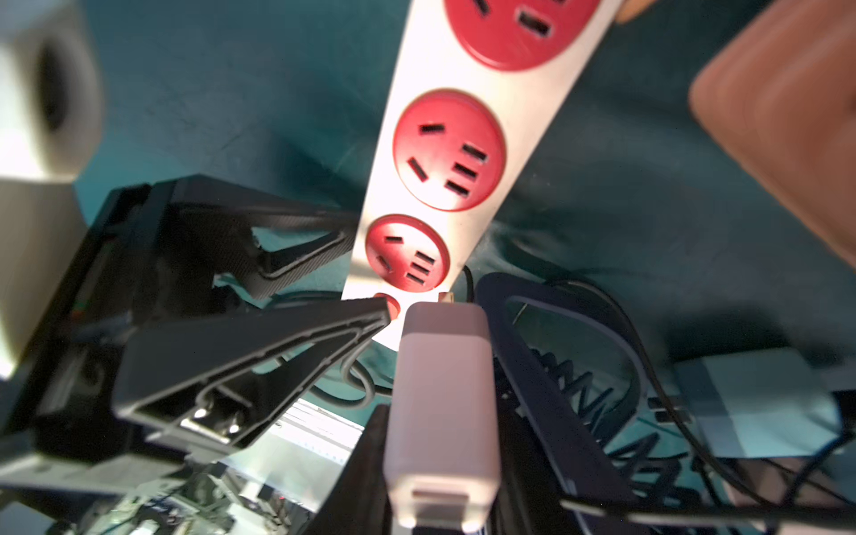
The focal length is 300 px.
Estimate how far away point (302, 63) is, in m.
0.12
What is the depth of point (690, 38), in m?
0.09
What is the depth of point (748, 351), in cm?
13.4
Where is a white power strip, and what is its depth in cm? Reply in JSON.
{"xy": [524, 95], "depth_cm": 7.9}
